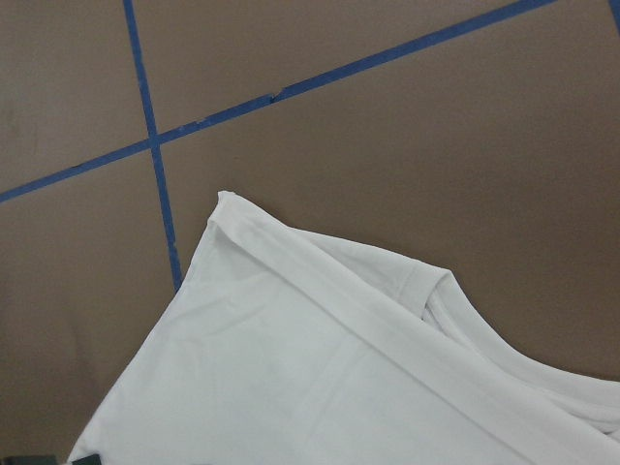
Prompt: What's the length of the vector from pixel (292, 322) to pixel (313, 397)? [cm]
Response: ~6.2 centimetres

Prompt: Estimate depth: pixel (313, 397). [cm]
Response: Its depth is about 36.1 centimetres.

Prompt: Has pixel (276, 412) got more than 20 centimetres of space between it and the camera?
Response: yes

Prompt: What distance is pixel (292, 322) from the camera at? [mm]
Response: 371 millimetres.

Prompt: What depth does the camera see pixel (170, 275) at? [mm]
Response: Close to 412 millimetres.

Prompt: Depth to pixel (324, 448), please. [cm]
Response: Estimated at 35.4 centimetres.

